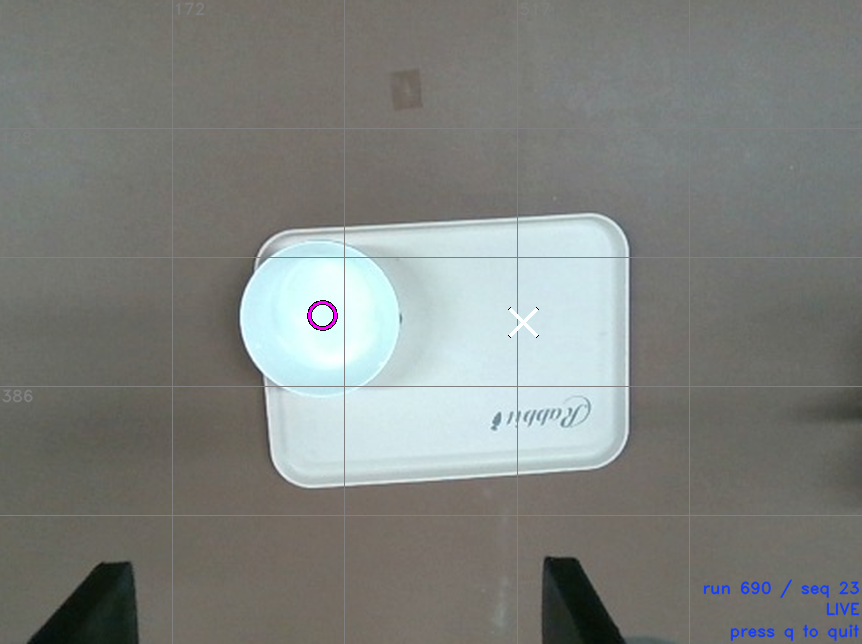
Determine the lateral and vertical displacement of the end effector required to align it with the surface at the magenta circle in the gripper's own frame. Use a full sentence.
The lateral and vertical move bringing the gripper in line with the surface at the magenta circle is 41 mm to the left and 27 mm up.
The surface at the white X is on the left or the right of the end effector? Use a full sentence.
The surface at the white X is positioned to the gripper's right.
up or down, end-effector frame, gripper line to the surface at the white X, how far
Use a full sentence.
In the tool frame, the up-or-down offset from the tool line to the surface at the white X is 18 mm up.
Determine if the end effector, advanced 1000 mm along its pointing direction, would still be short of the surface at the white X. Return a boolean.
false
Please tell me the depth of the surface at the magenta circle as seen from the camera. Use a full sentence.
The surface at the magenta circle sits 551 mm from the camera.
